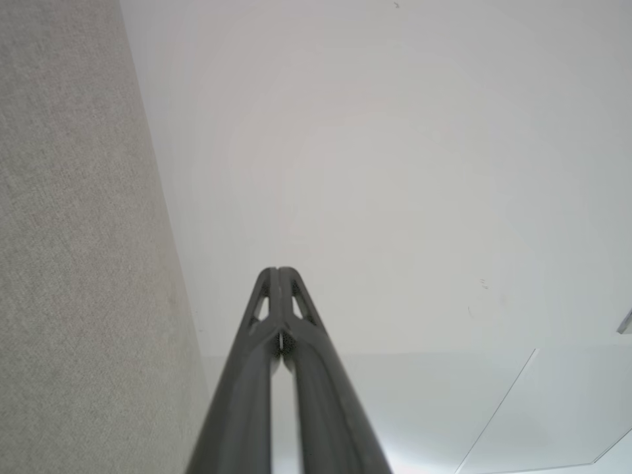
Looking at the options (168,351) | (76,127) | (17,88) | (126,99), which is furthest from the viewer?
(168,351)

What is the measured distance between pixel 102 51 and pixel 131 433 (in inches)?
13.01

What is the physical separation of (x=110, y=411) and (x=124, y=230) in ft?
0.480

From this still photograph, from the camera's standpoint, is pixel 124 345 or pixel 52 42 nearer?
pixel 52 42

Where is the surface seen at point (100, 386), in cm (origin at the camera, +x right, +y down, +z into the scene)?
(-16.0, 11.2, 22.6)

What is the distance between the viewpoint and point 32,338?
6.40 inches

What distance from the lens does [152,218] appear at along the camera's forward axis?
339 millimetres

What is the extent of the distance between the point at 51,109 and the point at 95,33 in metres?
0.096

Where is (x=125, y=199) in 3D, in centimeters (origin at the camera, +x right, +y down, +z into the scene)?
(-16.9, -3.3, 27.0)

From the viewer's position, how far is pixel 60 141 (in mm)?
185

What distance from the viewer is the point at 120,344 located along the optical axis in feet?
0.835

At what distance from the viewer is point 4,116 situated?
14.3 cm

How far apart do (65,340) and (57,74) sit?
6.66 inches

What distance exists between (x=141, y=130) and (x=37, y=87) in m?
0.163

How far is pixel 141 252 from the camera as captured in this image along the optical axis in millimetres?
298

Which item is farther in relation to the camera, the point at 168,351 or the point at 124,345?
the point at 168,351

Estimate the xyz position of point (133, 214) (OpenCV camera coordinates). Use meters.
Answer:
(-0.170, -0.021, 0.286)

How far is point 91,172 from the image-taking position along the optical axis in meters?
0.217

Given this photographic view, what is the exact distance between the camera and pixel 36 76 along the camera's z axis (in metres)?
0.164

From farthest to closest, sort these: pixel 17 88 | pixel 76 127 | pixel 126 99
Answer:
1. pixel 126 99
2. pixel 76 127
3. pixel 17 88

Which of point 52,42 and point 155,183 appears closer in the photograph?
point 52,42

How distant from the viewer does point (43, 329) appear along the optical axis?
6.71 inches

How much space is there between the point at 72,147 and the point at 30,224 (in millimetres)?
65
